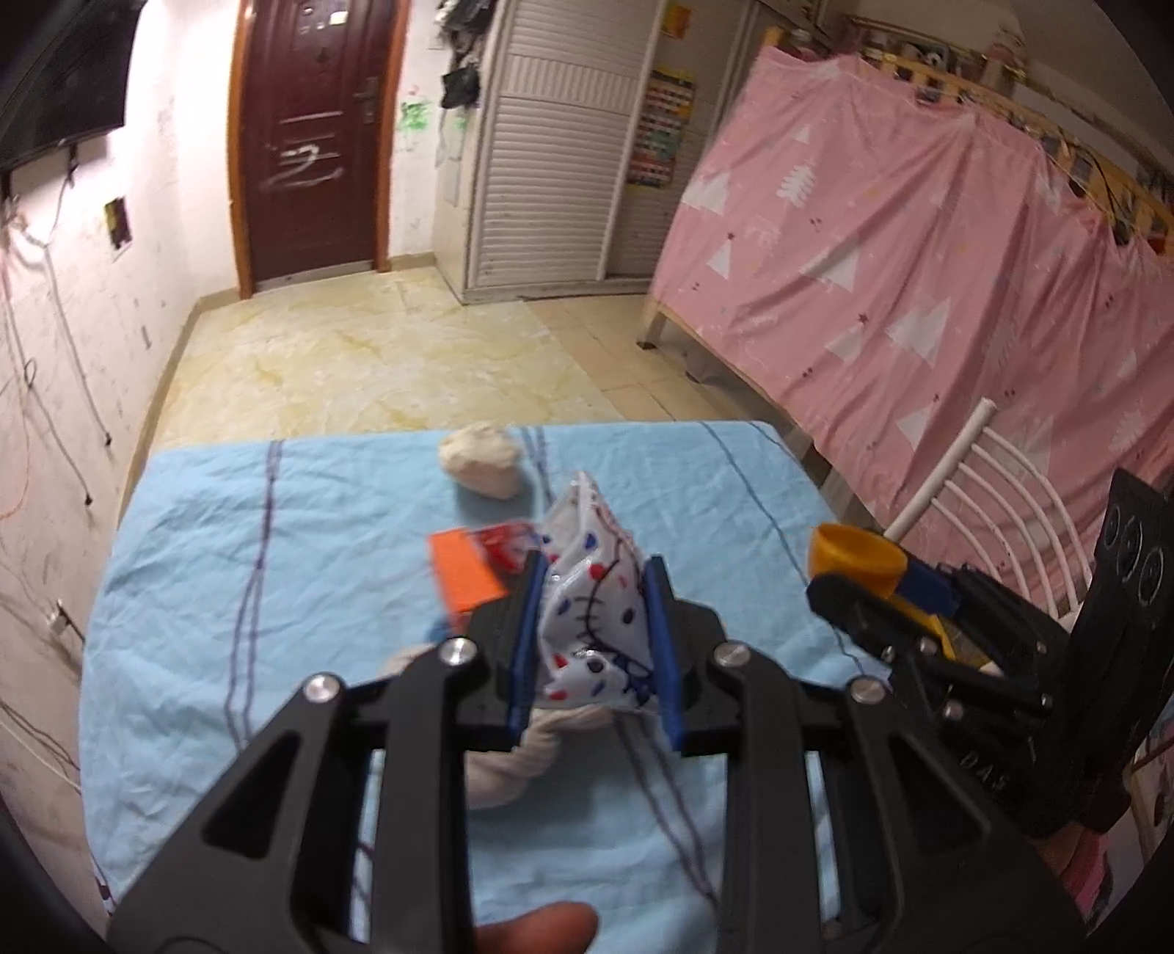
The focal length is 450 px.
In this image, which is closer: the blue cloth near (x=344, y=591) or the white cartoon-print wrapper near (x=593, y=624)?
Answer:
the white cartoon-print wrapper
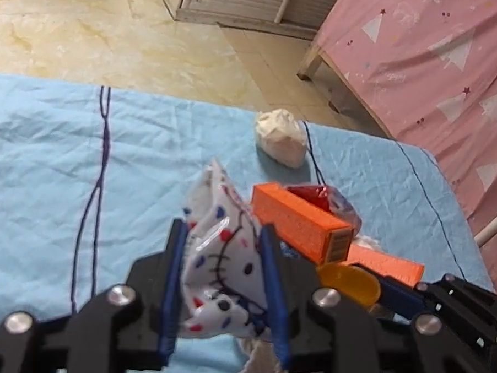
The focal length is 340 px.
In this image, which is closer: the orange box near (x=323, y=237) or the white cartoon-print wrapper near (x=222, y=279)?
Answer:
the white cartoon-print wrapper
